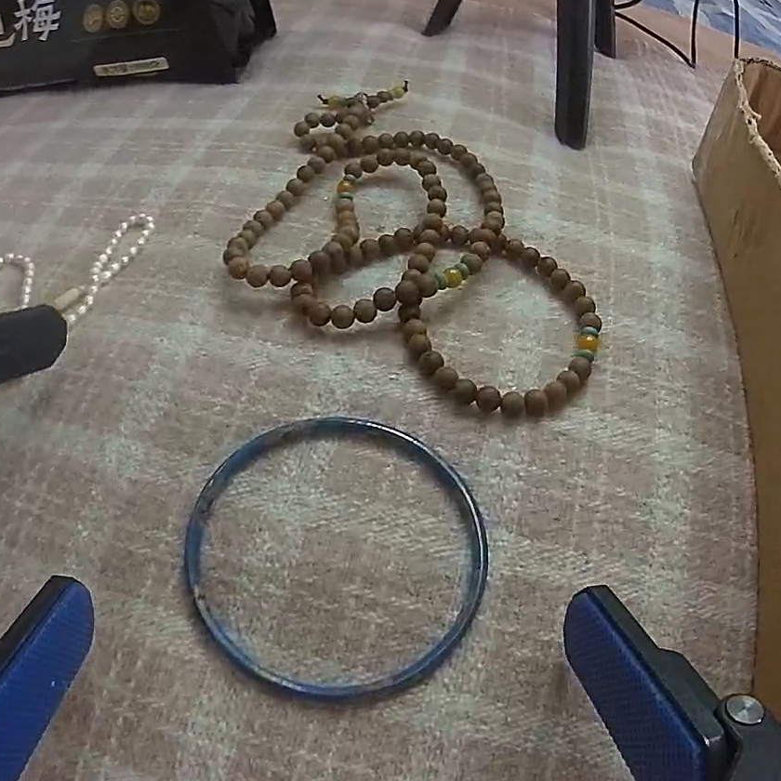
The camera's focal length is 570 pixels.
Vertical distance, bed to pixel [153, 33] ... 3.1 centimetres
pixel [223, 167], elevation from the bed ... 0.0 centimetres
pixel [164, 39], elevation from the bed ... 2.7 centimetres
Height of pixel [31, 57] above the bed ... 2.4 centimetres
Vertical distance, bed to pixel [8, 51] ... 3.1 centimetres
